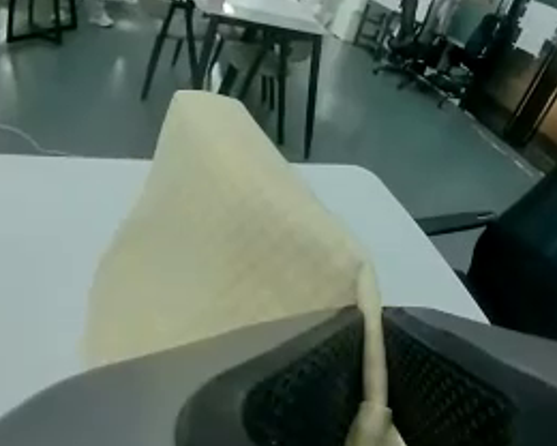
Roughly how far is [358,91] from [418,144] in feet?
3.05

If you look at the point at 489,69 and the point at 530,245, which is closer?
the point at 530,245

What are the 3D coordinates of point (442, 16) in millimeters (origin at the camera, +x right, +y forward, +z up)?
(1817, 2912, 2376)

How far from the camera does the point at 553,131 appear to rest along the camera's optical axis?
7.624ft

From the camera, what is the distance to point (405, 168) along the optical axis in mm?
2080

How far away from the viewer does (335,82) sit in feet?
9.68

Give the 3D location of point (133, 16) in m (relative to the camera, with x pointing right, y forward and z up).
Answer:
(-1.702, 3.106, 2.123)

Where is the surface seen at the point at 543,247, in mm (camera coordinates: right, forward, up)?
(596, 602, -88)

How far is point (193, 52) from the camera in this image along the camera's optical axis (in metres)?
1.81

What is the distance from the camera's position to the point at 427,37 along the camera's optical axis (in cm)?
310.3

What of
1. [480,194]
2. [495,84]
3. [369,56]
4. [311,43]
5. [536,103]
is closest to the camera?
[311,43]

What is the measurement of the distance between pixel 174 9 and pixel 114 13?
215.0 cm

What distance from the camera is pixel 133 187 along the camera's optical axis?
1.427ft

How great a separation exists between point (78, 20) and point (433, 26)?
3851 mm

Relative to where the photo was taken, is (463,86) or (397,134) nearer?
(397,134)

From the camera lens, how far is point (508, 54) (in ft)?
8.47

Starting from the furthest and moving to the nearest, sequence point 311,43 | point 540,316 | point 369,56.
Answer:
point 369,56, point 311,43, point 540,316

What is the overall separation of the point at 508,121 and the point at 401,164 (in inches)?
72.01

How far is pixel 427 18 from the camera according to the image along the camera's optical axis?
3057 mm

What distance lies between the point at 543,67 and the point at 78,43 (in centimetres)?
429.9

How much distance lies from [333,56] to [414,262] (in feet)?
12.31

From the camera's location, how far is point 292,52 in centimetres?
152.8
